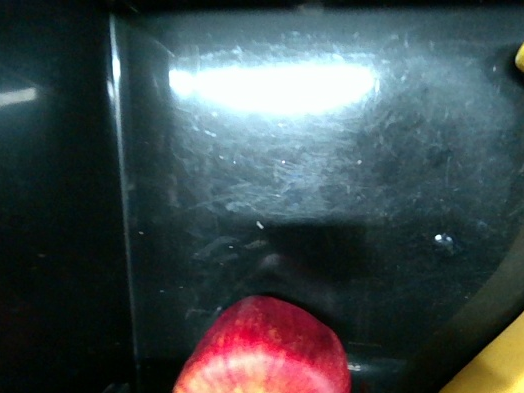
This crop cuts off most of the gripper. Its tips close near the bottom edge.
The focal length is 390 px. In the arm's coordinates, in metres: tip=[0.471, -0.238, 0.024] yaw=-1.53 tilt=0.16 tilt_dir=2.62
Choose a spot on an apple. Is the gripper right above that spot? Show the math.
Apple: pixel (263, 387)
Spot straight below the gripper: (247, 390)
Error right in the image ≈ 0.011 m
Error up in the image ≈ 0.023 m
Image right, in the arm's axes = (cos(yaw), sin(yaw)) = (cos(-1.53), sin(-1.53)) = (0.041, -0.999)
Image up, in the arm's axes = (-sin(yaw), cos(yaw)) = (0.999, 0.041)
Move = error right · image right + error up · image up = 0.011 · (0.041, -0.999) + 0.023 · (0.999, 0.041) = (0.023, -0.010) m
Goal = tip + move = (0.471, -0.238) + (0.023, -0.010) = (0.494, -0.248) m
Length of the move = √(0.023² + (-0.010)²) = 0.025 m
Lined up (within 0.02 m)? 0.025 ≥ 0.02, so no
